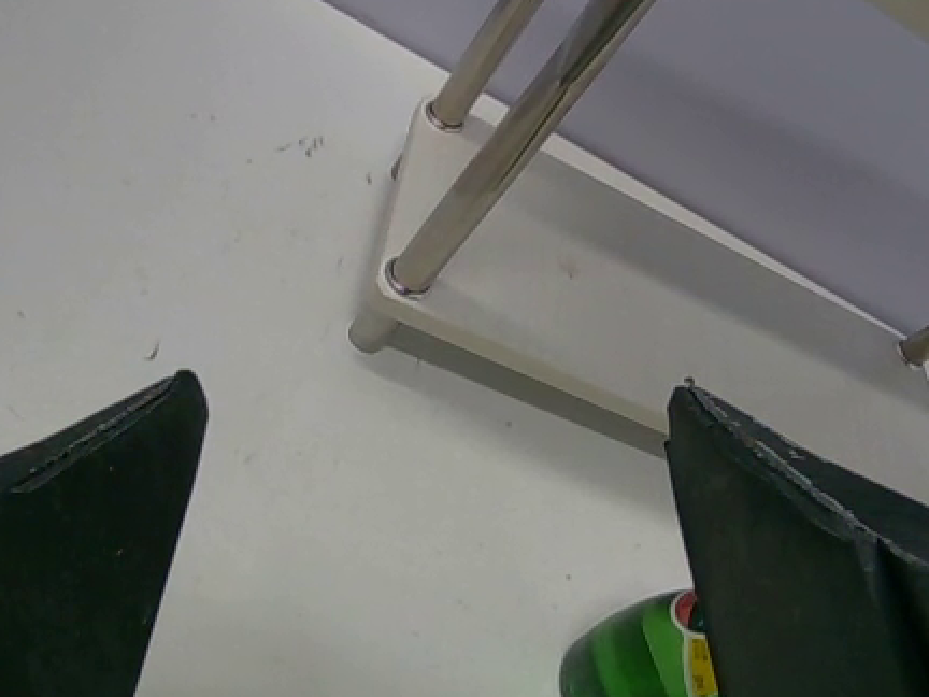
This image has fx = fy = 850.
The sideways correction needed to align the end effector with the green bottle at 641,665 is nine centimetres to the right.
